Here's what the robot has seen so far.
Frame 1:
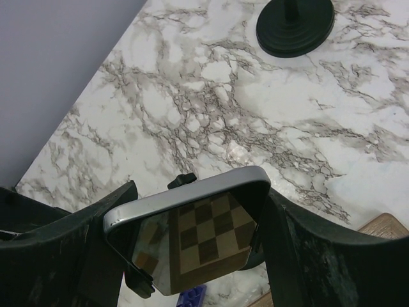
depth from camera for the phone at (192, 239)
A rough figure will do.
Approximately 124 millimetres

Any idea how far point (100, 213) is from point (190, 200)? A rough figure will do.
Approximately 37 millimetres

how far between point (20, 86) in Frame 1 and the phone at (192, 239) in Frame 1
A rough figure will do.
Approximately 556 millimetres

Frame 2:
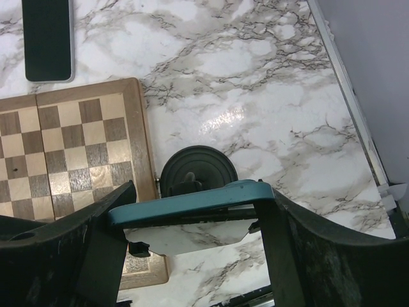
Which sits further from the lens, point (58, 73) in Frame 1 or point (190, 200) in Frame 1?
Point (58, 73) in Frame 1

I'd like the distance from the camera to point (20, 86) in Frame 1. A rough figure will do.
Approximately 500 millimetres

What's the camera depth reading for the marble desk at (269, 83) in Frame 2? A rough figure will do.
Approximately 365 millimetres

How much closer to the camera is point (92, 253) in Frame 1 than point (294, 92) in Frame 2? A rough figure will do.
271 millimetres

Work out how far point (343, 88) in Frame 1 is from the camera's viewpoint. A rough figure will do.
Approximately 330 millimetres

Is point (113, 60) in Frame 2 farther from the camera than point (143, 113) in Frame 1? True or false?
False

